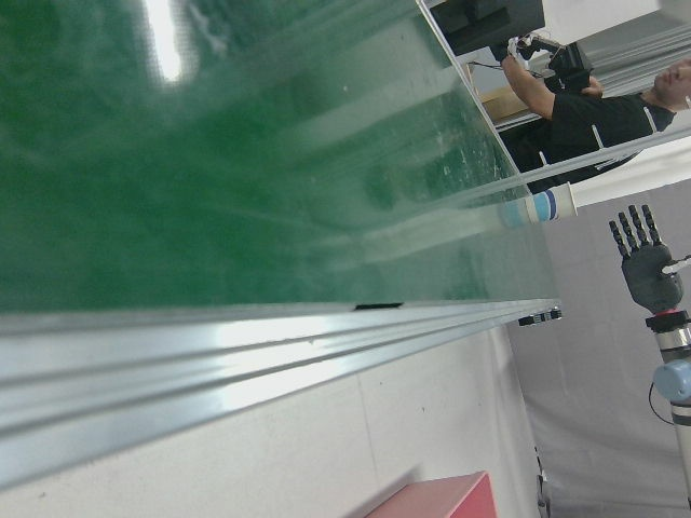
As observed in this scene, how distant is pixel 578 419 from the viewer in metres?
1.55

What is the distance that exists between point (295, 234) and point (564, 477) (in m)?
1.74

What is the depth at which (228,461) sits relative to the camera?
0.38 m

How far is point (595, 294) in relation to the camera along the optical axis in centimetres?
153.3

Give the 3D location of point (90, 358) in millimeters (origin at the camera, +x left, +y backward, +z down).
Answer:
(39, -75, 15)

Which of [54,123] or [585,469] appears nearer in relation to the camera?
[54,123]

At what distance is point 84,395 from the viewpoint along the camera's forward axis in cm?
7.3

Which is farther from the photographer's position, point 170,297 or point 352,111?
point 352,111

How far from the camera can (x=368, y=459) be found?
1.891ft

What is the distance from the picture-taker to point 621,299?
1.50 meters

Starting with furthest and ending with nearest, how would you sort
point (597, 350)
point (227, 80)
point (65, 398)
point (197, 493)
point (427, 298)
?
point (597, 350)
point (197, 493)
point (427, 298)
point (227, 80)
point (65, 398)

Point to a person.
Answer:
(583, 101)

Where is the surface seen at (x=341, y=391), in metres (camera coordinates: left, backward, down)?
(0.006, -0.559, 0.149)

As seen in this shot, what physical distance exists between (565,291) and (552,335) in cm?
14.4

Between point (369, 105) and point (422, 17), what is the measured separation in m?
0.23

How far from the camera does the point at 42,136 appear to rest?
0.249 feet

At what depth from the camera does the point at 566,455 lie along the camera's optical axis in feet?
5.14

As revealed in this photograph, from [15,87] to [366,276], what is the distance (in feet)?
0.38
